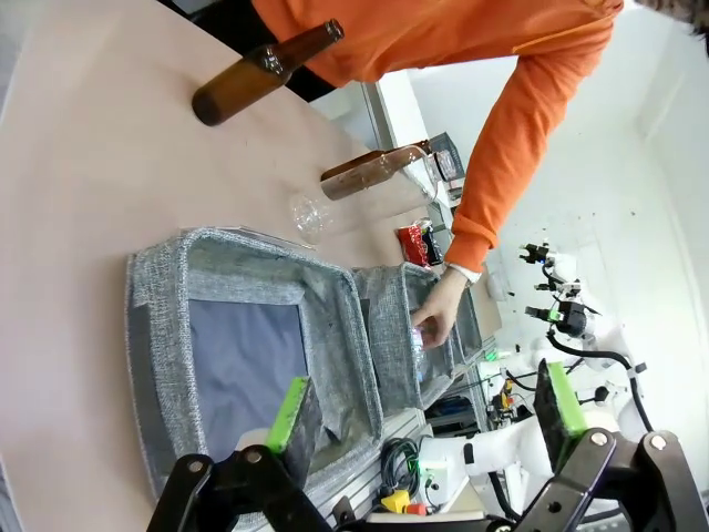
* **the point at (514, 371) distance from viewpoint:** 211 centimeters.
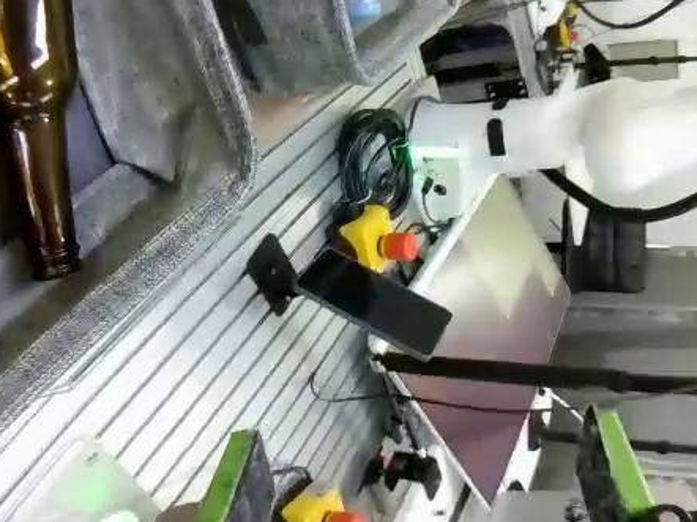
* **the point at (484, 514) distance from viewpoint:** 98 centimeters.
